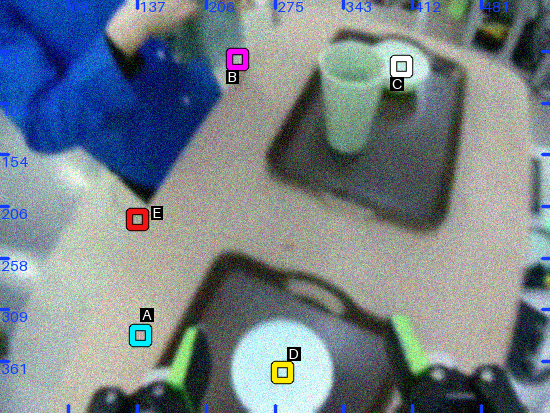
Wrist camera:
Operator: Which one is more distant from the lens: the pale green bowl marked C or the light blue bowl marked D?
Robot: pale green bowl
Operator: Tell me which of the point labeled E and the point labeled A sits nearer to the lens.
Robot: point labeled A
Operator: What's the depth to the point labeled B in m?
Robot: 1.954
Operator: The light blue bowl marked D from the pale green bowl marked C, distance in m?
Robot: 0.527
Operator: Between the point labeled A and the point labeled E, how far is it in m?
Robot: 1.223
